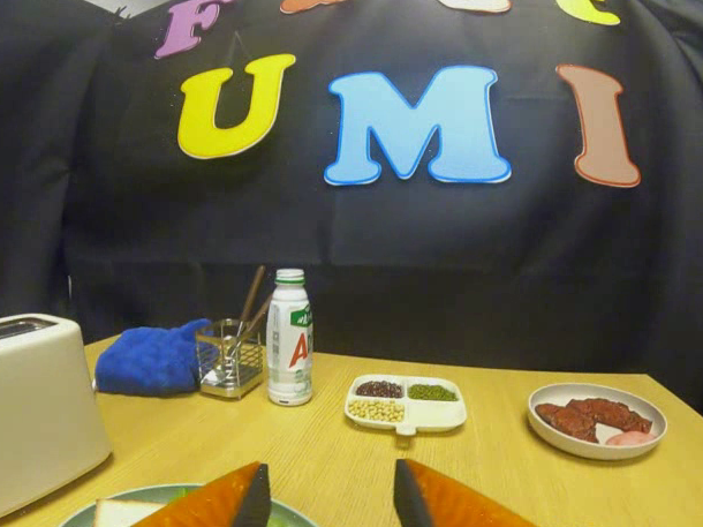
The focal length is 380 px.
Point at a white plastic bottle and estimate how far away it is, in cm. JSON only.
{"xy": [289, 338], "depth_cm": 49.9}
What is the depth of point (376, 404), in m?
0.486
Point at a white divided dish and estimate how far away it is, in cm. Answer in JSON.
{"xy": [405, 404], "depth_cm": 48.4}
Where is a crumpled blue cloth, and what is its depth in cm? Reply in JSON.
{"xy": [146, 360], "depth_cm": 51.4}
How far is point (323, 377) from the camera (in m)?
0.625
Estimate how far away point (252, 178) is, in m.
0.737
